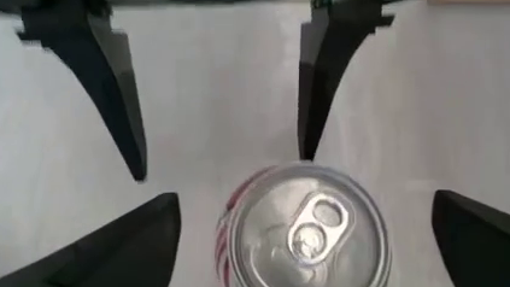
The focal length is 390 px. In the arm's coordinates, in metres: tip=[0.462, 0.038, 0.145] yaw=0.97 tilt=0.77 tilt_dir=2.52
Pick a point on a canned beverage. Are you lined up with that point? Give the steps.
Canned beverage: at (303, 249)
Spot straight below the gripper: (304, 228)
Error right in the image ~ 0.000 m
Error up in the image ~ -0.006 m
Image right, in the arm's axes = (cos(yaw), sin(yaw)) = (cos(0.97), sin(0.97)) = (0.565, 0.825)
Image up, in the arm's axes = (-sin(yaw), cos(yaw)) = (-0.825, 0.565)
Move = error right * image right + error up * image up = 0.000 * (0.565, 0.825) + (-0.006) * (-0.825, 0.565) = (0.005, -0.003) m
New position = tip + move = (0.462, 0.038) + (0.005, -0.003) = (0.467, 0.035) m
Distance to move = sqrt(0.005**2 + (-0.003)**2) = 0.006 m
Lined up (within 0.02 m)? 0.006 < 0.02, so yes
